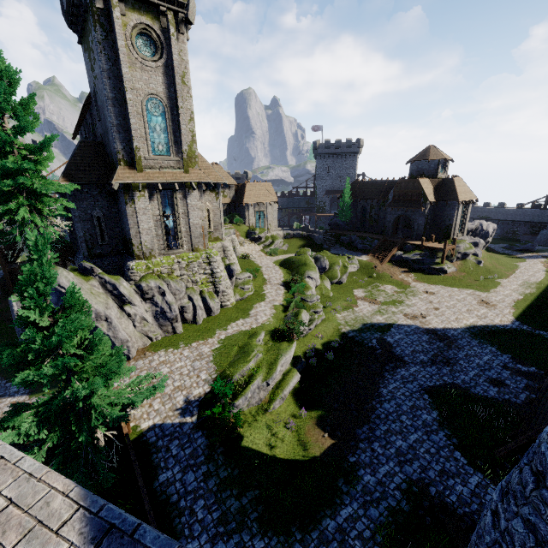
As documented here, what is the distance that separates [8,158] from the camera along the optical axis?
14500 mm

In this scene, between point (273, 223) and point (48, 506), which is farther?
point (273, 223)

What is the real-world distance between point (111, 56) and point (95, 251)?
1319 cm

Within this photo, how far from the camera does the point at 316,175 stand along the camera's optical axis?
68.9 meters

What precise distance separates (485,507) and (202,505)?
10.0 meters

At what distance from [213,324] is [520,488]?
61.6 feet

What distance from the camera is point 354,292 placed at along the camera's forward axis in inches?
1305

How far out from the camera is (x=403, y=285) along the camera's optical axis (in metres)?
34.8

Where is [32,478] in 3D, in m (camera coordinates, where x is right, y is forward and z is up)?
(-2.11, 2.40, -1.79)

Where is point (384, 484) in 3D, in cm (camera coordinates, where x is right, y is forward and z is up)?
(494, 1231, -945)

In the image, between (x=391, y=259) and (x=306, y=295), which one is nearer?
(x=306, y=295)

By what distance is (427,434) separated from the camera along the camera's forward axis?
14672mm

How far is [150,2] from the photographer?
17422 mm

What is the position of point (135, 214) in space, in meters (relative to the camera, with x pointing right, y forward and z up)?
(-10.07, 19.95, 4.33)

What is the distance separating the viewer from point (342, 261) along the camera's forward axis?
38469 millimetres

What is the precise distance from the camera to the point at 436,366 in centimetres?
2005

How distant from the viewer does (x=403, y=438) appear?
14.4 meters

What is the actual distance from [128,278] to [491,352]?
93.4 feet

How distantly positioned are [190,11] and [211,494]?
93.3 ft

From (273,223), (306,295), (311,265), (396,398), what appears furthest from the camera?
(273,223)

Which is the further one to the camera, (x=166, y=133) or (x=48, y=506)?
(x=166, y=133)

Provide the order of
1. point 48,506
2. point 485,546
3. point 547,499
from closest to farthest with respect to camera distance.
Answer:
point 48,506 → point 547,499 → point 485,546

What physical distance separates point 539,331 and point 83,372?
33.9 metres
